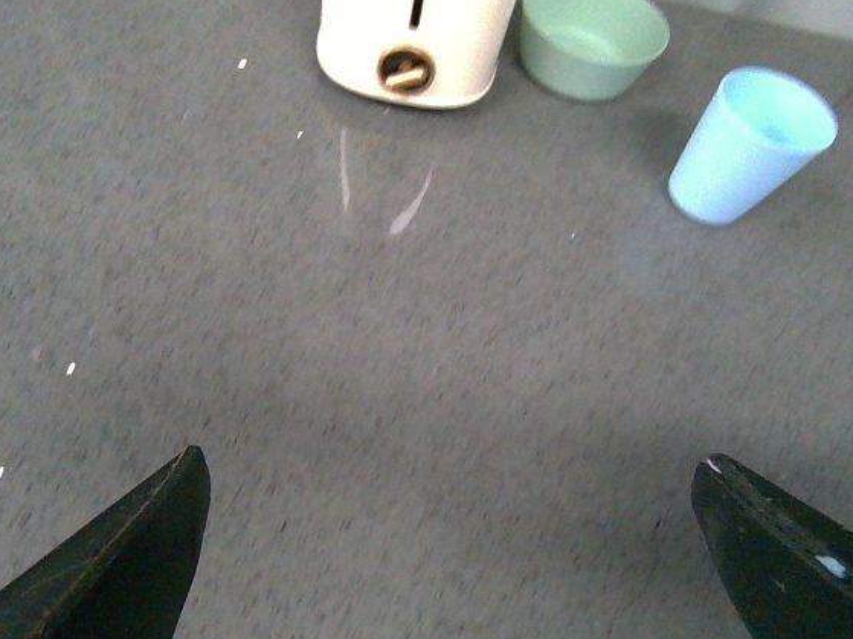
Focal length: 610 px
Set the gripper width for the cup: how wide is it? A rough figure will do.
Answer: 7 cm.
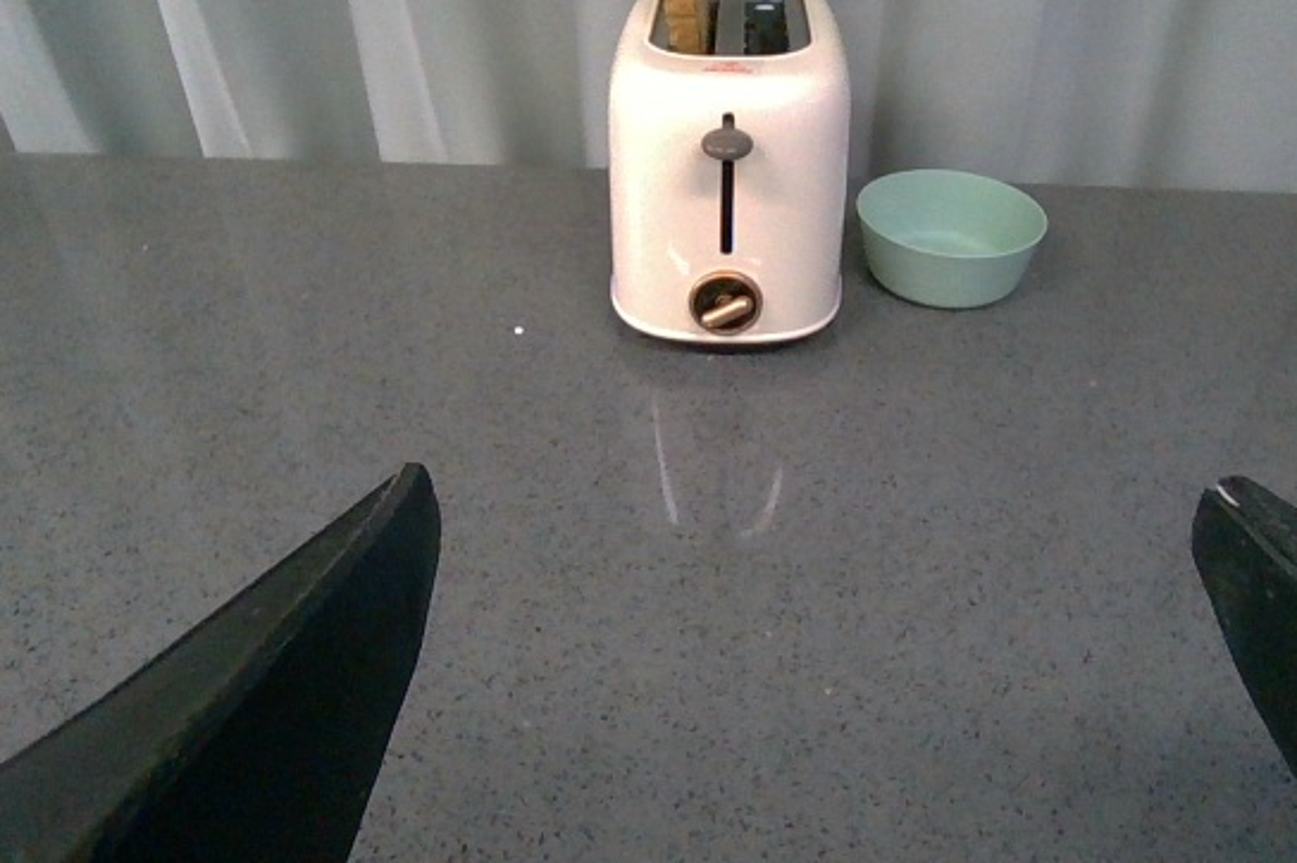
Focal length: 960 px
Set the gripper width for the green bowl: how wide is it? A rough figure will do.
Answer: 12 cm.
